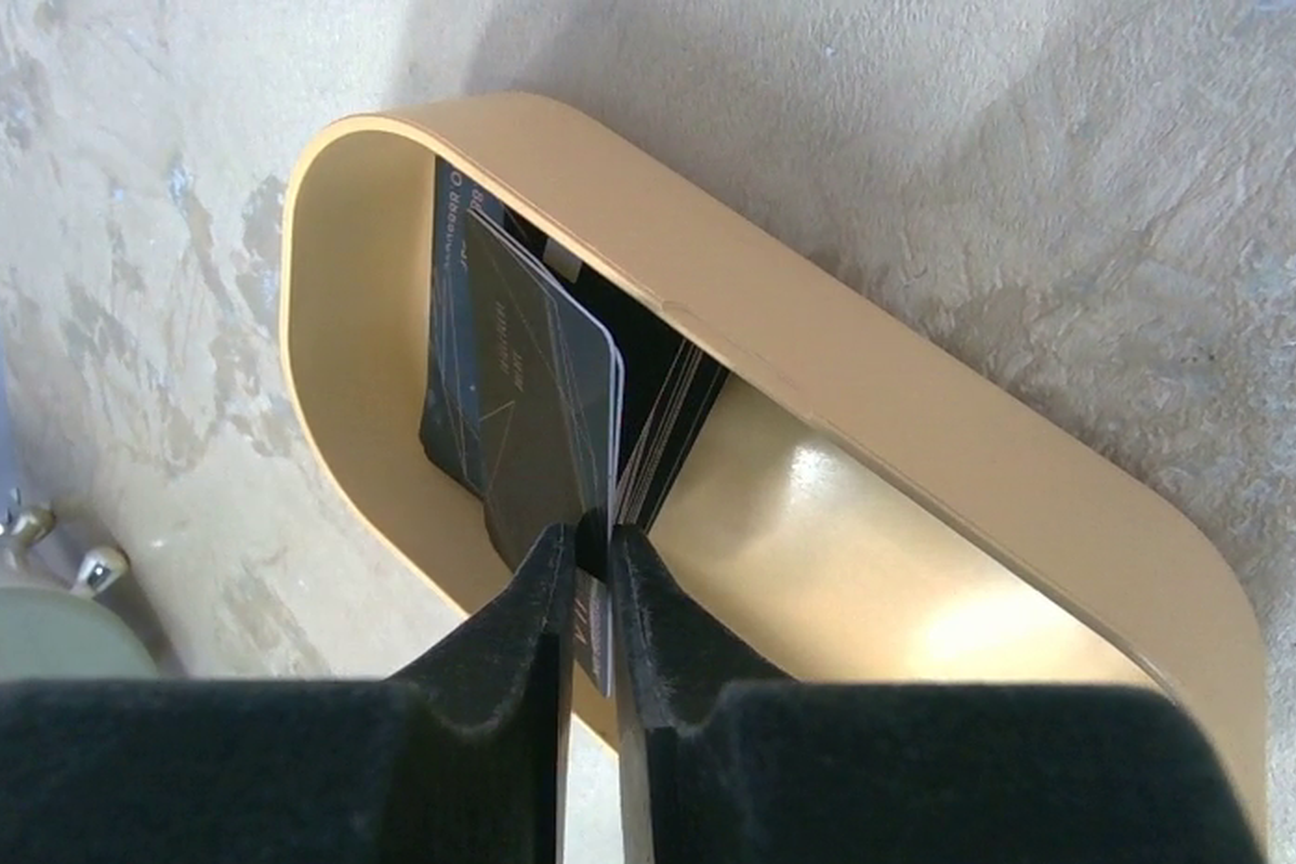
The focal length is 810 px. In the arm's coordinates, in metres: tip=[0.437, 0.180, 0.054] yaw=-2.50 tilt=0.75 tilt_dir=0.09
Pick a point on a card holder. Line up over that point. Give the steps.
Card holder: pixel (897, 528)
Spot straight below the gripper: (682, 477)
Gap right in the picture ≈ 0.042 m
Gap up in the picture ≈ 0.000 m
Picture right, in the arm's axes = (cos(yaw), sin(yaw)) = (cos(-2.50), sin(-2.50)) = (-0.801, -0.598)
Picture up, in the arm's axes = (-sin(yaw), cos(yaw)) = (0.598, -0.801)
Move = gap right × picture right + gap up × picture up = 0.042 × (-0.801, -0.598) + 0.000 × (0.598, -0.801) = (-0.034, -0.025) m
New position = tip + move = (0.437, 0.180) + (-0.034, -0.025) = (0.403, 0.155) m
Distance to move = √((-0.034)² + (-0.025)²) = 0.042 m
Already lined up (within 0.02 m)? 0.042 ≥ 0.02, so no
